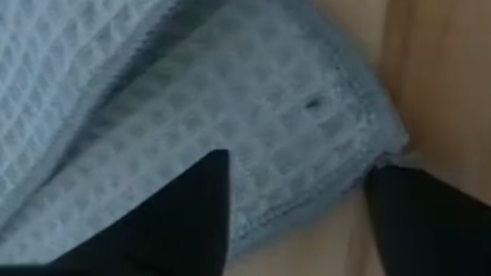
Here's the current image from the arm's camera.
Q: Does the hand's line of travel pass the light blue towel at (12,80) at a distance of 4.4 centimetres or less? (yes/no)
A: No.
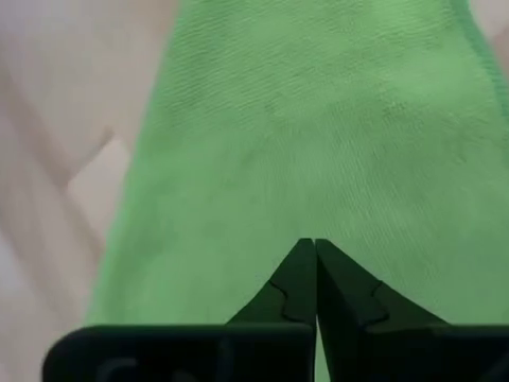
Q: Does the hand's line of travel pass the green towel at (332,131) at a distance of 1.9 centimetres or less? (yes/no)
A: No.
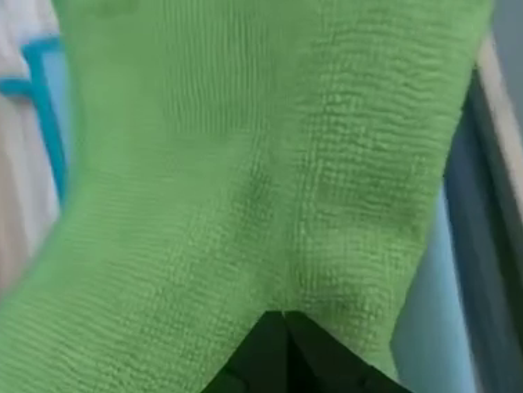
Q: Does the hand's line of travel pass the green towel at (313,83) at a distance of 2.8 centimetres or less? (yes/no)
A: No.
